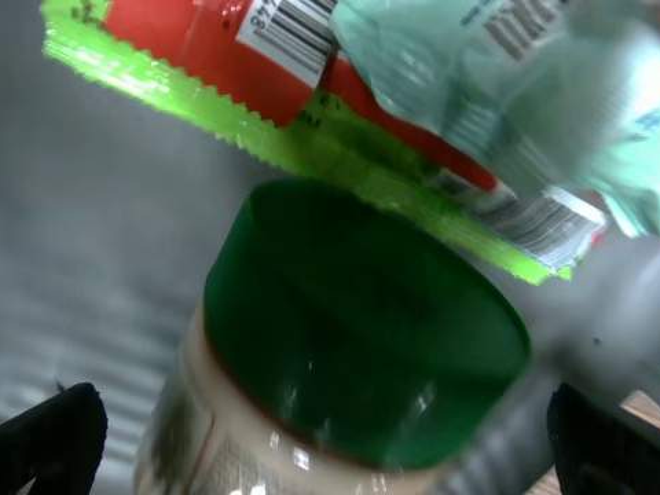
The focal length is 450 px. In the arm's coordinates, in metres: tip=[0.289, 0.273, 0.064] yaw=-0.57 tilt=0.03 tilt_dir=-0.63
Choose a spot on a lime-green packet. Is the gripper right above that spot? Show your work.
Lime-green packet: at (334, 149)
Where the gripper would land: (319, 291)
Gap right in the picture ≈ 0.003 m
Gap up in the picture ≈ 0.047 m
Picture right, in the arm's axes = (cos(yaw), sin(yaw)) = (cos(-0.57), sin(-0.57)) = (0.842, -0.540)
Picture up, in the arm's axes = (-sin(yaw), cos(yaw)) = (0.540, 0.842)
Move = gap right * picture right + gap up * picture up = 0.003 * (0.842, -0.540) + 0.047 * (0.540, 0.842) = (0.028, 0.038) m
New position = tip + move = (0.289, 0.273) + (0.028, 0.038) = (0.317, 0.311) m
Length of the move = sqrt(0.028^2 + 0.038^2) = 0.047 m
Lined up (within 0.02 m)? 0.047 >= 0.02, so no
